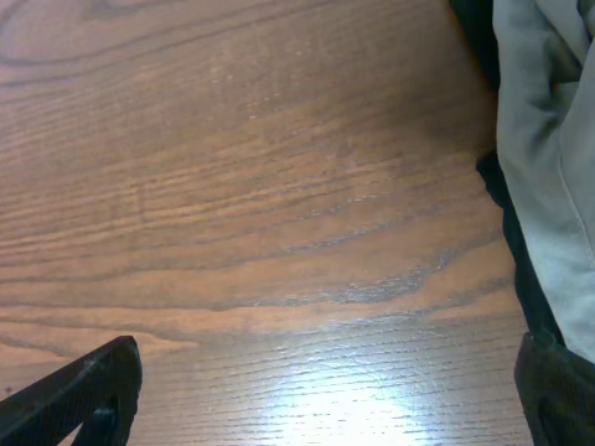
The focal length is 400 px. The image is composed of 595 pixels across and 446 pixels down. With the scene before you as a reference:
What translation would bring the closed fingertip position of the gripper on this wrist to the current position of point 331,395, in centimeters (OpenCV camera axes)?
(1.3, 6.4, 13.3)

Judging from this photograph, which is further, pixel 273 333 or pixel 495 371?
pixel 273 333

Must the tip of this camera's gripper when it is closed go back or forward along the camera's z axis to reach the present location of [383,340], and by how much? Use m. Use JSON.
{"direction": "forward", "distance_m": 0.124}

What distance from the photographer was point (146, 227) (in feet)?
0.90

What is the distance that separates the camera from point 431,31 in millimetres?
217

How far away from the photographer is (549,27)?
6.42 inches

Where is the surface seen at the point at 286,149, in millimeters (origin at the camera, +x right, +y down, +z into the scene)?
(-6, -44, 243)

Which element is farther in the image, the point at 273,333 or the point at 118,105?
the point at 118,105

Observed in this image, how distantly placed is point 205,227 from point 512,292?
182 millimetres

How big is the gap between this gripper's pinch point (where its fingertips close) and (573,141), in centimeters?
13.0

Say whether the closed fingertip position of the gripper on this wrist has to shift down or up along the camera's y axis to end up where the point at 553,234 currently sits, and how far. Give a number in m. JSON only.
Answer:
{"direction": "up", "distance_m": 0.029}

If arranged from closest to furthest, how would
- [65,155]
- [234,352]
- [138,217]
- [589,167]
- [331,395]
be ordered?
[589,167], [331,395], [234,352], [138,217], [65,155]

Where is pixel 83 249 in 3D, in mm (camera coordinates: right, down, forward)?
(-149, 19, 291)

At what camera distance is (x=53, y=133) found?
0.30m

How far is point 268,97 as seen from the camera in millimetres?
249

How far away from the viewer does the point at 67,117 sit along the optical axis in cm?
30.1

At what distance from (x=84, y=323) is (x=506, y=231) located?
276 millimetres

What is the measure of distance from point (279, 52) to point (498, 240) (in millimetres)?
168

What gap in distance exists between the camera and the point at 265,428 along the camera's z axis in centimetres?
24.0

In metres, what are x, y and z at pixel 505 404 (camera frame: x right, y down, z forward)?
(0.106, 0.093, 0.197)

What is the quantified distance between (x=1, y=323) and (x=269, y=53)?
0.913 ft

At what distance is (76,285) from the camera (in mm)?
292

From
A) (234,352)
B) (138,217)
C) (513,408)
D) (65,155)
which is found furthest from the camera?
(65,155)

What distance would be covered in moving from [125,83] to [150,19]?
47mm

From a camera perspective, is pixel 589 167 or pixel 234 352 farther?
pixel 234 352

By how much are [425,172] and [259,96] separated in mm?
112

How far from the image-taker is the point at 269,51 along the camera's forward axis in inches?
9.82
